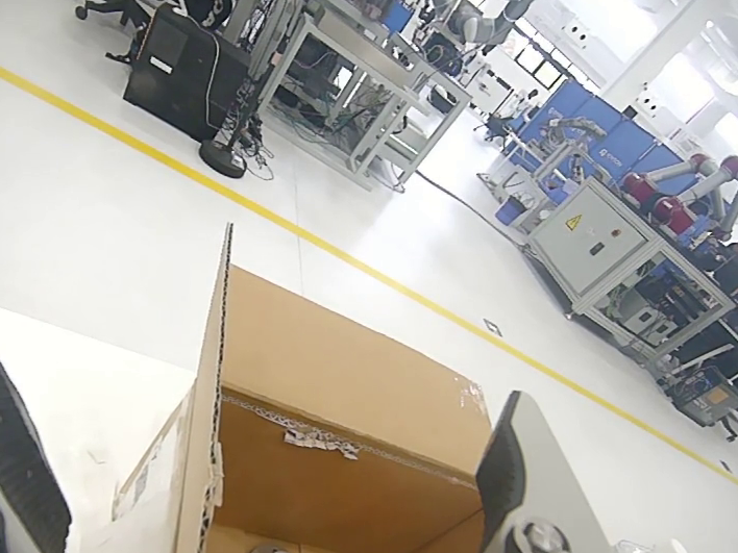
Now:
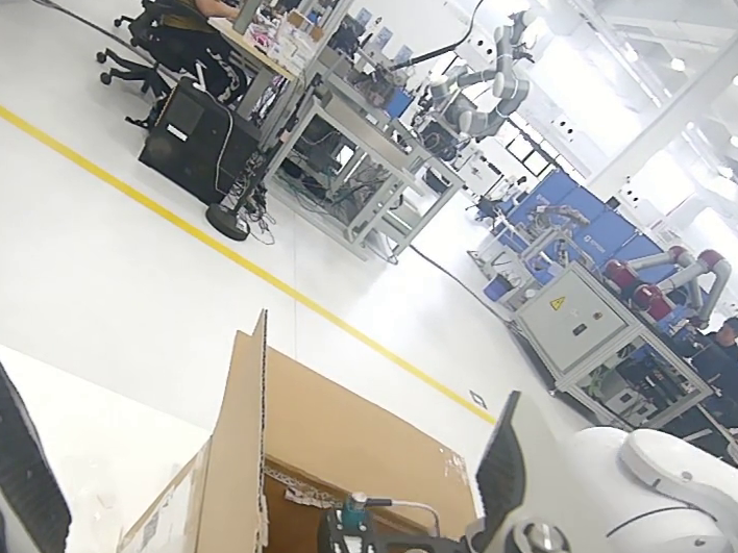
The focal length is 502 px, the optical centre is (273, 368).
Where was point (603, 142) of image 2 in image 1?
[617, 47]
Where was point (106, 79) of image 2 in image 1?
[82, 14]
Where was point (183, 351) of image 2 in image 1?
[185, 297]
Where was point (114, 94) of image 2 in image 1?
[91, 29]
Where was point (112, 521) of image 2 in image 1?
[105, 476]
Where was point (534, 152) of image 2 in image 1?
[544, 63]
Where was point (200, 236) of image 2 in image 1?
[194, 176]
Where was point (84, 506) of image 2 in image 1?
[75, 463]
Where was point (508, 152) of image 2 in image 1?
[517, 64]
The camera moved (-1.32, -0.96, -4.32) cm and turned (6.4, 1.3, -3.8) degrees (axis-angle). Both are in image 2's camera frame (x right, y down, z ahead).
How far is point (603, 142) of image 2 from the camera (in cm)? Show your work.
Same point in image 1: (617, 47)
Lens distortion: too large to triangulate
Depth ~ 632.2 cm
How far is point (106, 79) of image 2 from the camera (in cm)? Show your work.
Same point in image 1: (82, 14)
Lens distortion: too large to triangulate
Depth ~ 298.8 cm
